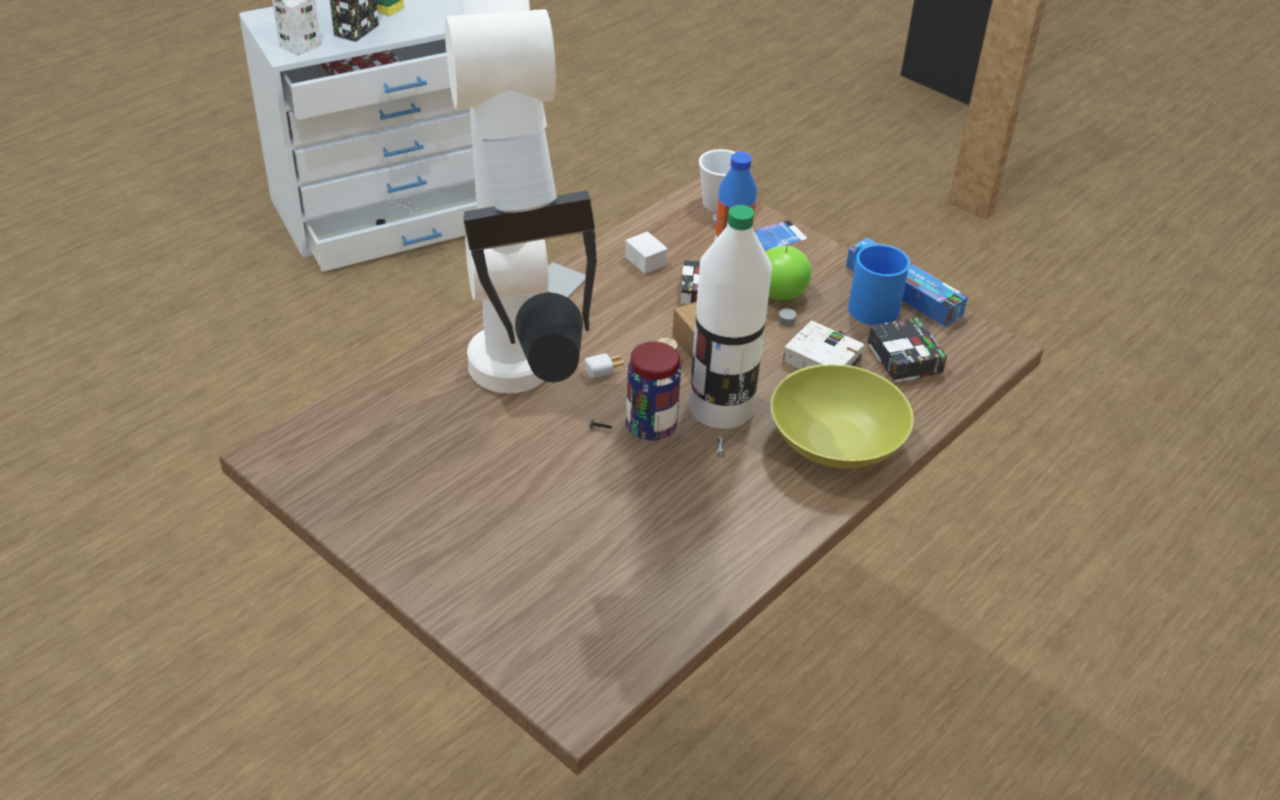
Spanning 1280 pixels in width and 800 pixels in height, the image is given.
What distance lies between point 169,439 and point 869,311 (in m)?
1.797

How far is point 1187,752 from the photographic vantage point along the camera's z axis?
2558 millimetres

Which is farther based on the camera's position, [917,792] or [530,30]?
[917,792]

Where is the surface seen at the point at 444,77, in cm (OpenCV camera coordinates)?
(-48.2, -79.6, 337.4)

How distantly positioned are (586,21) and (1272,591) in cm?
288.3

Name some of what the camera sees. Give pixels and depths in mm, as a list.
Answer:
- mug (878,283): 1920 mm
- tile (564,280): 2016 mm

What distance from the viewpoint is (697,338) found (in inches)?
68.14

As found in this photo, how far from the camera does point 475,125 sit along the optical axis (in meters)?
1.633

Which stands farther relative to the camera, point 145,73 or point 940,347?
point 145,73

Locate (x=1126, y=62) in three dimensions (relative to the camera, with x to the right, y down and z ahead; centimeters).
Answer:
(162.6, -112.8, 457.2)

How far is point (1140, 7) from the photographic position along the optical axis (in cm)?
488.3

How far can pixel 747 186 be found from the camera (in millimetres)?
1985

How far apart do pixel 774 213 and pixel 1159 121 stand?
2.611 meters

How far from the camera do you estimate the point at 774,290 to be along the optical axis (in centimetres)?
196.7

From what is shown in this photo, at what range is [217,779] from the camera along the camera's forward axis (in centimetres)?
244.1

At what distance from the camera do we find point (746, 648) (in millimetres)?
2700

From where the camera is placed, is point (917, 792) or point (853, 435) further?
point (917, 792)

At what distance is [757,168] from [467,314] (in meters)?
2.203
